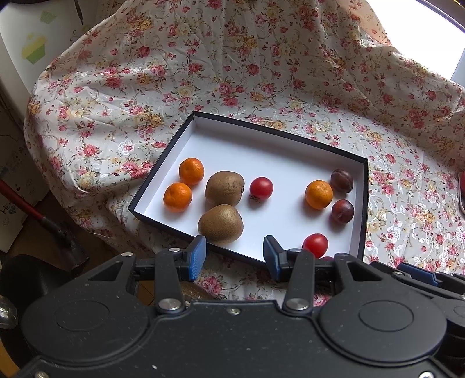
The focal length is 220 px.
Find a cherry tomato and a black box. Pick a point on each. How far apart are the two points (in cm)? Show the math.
Cherry tomato: pixel (261, 188), depth ≈ 29.8 cm
Black box: pixel (363, 204), depth ≈ 28.0 cm
Difference in the image plane ≈ 15.3 cm
Depth difference = 29.8 - 28.0 = 1.8 cm
Straight-line distance = √(difference in the image plane² + depth difference²) = √(15.3² + 1.8²) = 15.4 cm
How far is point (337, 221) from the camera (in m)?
0.295
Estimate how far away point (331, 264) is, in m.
0.092
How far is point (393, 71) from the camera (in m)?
0.342
